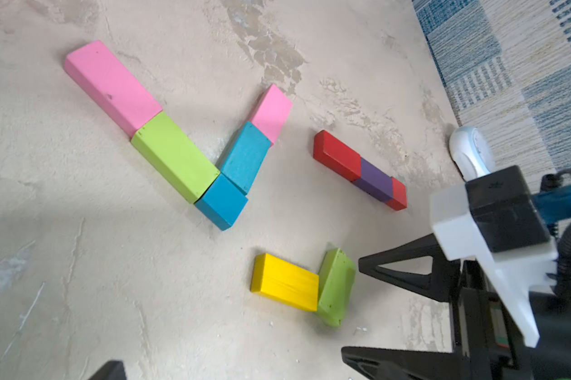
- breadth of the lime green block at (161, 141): 31 mm
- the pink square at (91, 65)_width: 31 mm
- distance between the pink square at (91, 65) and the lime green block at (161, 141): 62 mm
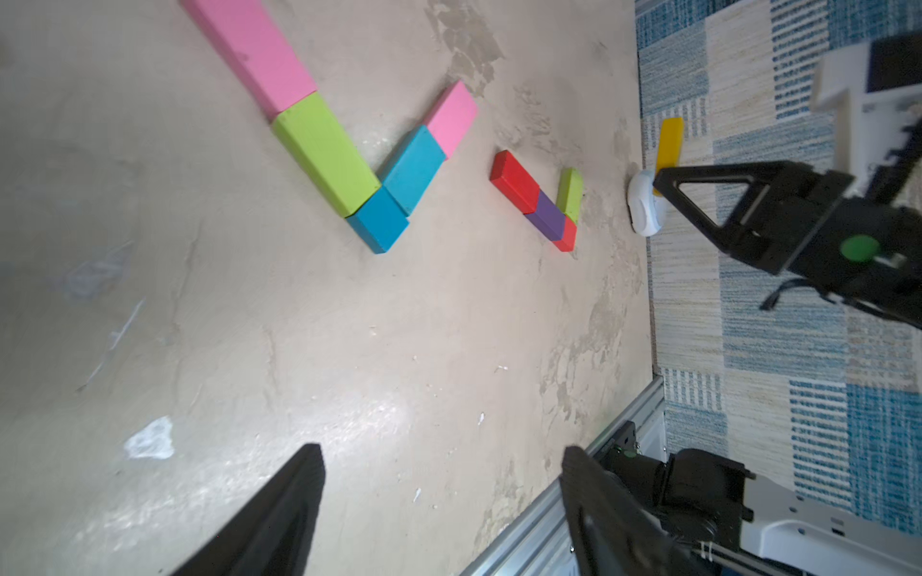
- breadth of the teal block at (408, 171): 31 mm
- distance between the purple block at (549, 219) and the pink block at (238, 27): 288 mm
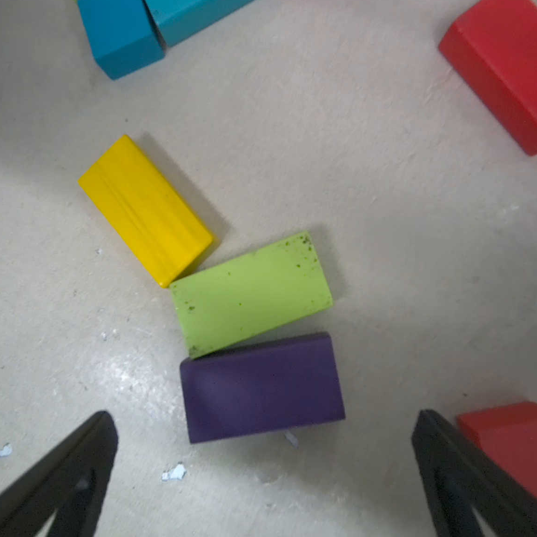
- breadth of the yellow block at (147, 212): 29 mm
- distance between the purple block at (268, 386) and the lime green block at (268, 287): 36 mm
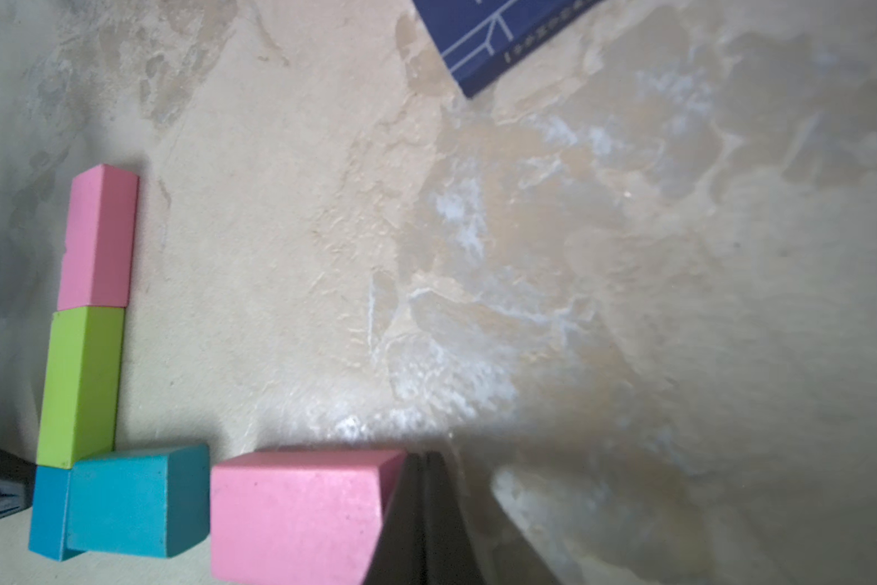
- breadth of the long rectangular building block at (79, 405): 32 mm
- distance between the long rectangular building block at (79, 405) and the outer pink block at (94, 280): 48 mm
